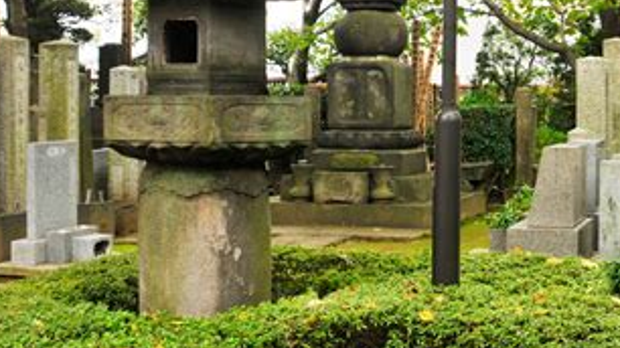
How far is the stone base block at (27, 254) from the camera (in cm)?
1079.7
